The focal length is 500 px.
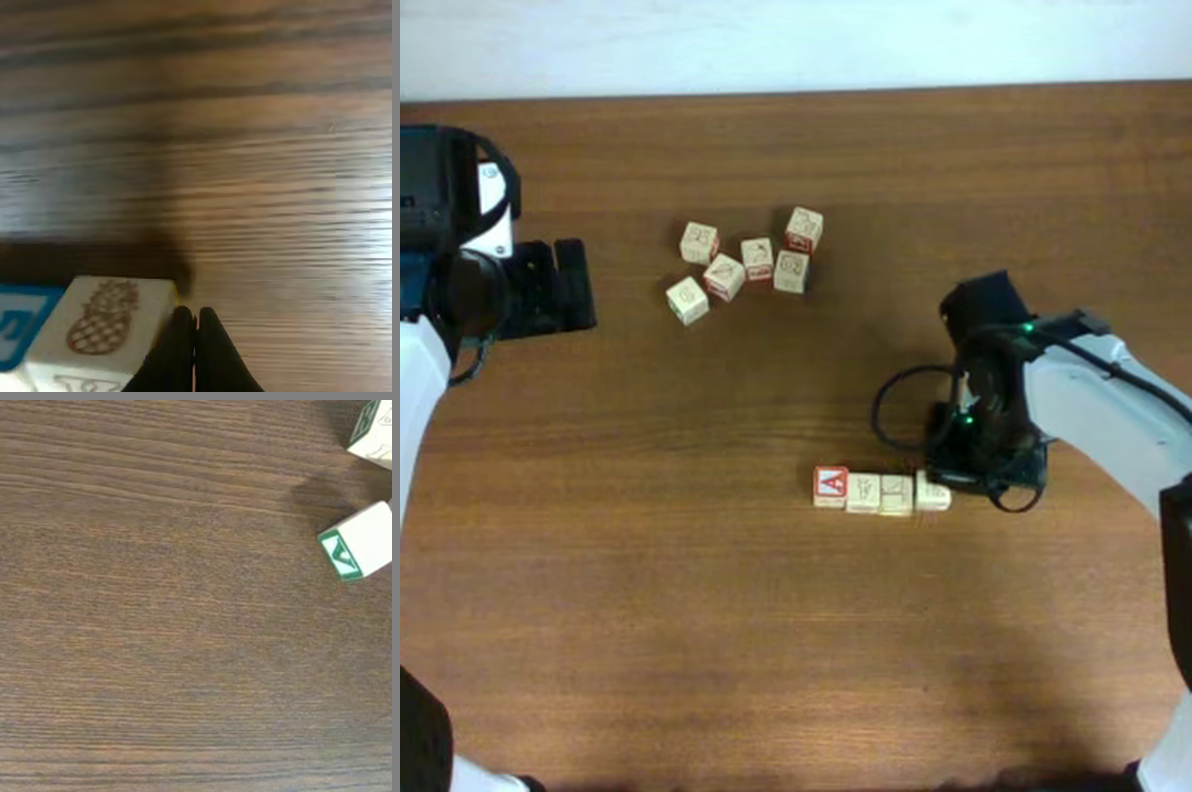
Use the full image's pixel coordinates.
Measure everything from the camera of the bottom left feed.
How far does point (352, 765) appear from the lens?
286mm

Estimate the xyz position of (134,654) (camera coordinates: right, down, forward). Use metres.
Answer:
(-0.035, 0.033, 0.274)

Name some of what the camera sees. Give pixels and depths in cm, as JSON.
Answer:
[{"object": "green-faced cube", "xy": [365, 540], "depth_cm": 26.2}]

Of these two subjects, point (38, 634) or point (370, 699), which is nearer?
point (38, 634)

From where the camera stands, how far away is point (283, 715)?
0.927 ft

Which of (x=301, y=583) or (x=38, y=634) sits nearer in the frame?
(x=38, y=634)

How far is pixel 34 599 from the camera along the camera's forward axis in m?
0.268

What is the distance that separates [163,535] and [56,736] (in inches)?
4.95

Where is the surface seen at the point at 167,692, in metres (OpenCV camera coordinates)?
(-0.016, 0.054, 0.275)

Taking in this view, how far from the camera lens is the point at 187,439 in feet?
0.931

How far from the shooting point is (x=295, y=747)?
283 millimetres

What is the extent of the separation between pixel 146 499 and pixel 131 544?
0.090ft

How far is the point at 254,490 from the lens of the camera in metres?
0.287

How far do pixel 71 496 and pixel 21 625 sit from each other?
77 mm

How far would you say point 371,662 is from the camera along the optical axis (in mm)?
291

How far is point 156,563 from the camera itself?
0.278 metres
